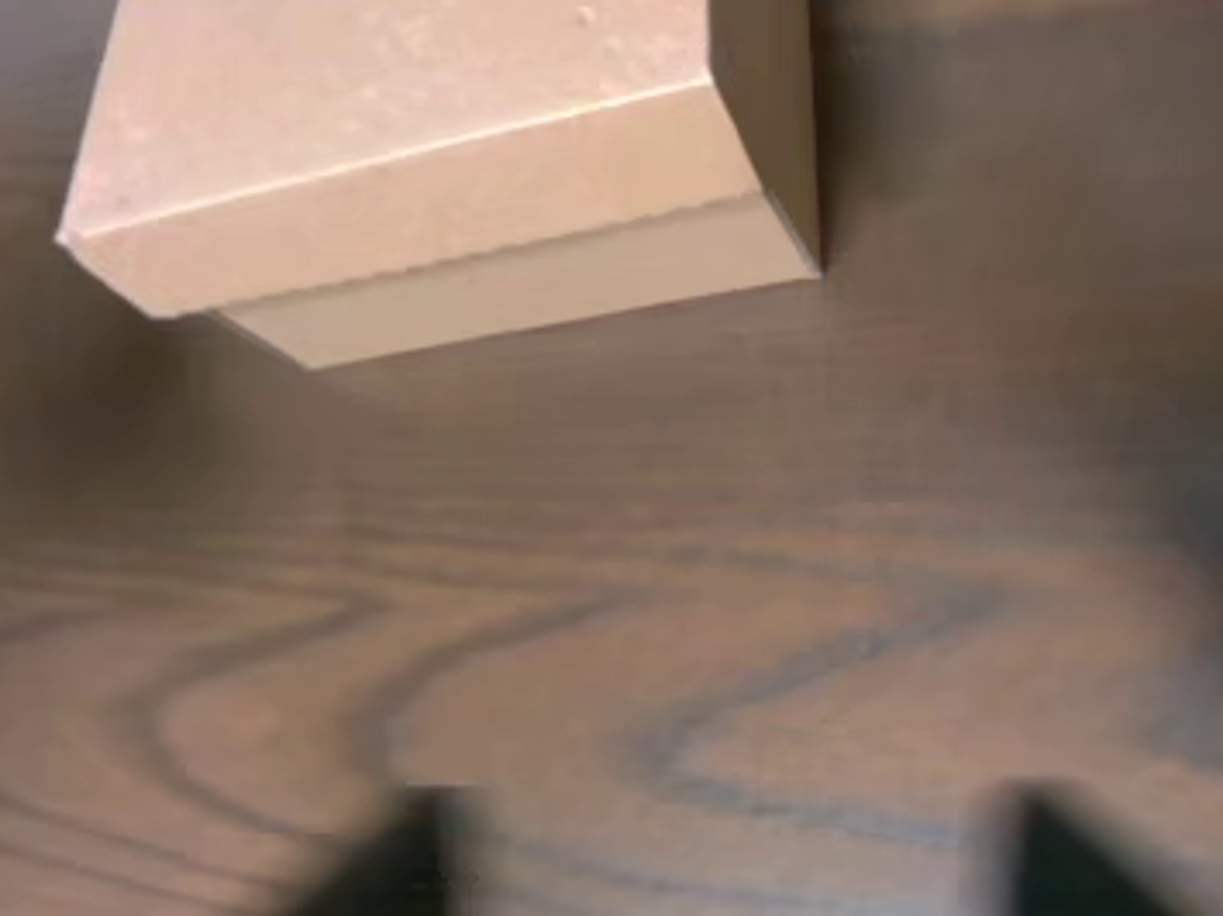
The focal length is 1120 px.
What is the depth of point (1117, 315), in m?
0.306
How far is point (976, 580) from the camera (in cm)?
29.7
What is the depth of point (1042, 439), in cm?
30.3
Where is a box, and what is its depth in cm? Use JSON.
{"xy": [449, 129], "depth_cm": 27.0}
